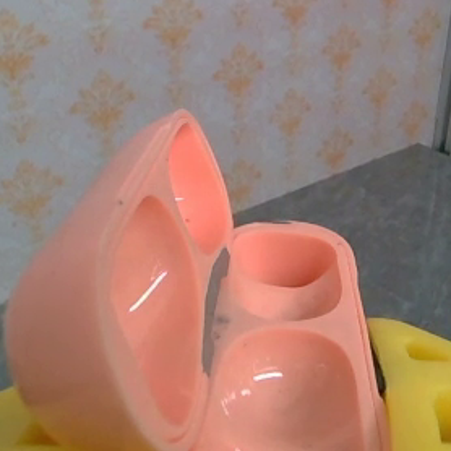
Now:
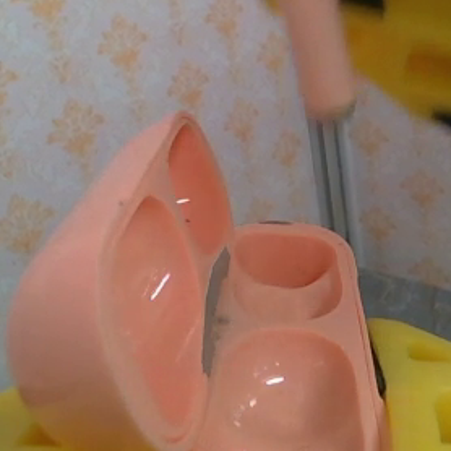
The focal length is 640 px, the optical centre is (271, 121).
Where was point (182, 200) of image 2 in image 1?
moved
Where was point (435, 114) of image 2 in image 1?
moved
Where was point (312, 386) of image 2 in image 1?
moved
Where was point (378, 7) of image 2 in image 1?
moved
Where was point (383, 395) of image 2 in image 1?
on the gripper
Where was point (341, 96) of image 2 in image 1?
moved
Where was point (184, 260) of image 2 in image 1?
moved
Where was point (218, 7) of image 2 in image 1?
out of view
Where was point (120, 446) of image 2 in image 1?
on the gripper
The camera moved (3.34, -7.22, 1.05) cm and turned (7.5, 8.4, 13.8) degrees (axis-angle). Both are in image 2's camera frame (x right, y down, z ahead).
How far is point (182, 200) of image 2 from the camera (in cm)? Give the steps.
Same point in image 1: it moved, so can't triangulate
Depth by eye ≈ 9.4 cm
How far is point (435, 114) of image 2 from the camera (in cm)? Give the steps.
Same point in image 1: it moved, so can't triangulate
Depth by eye ≈ 9.5 cm
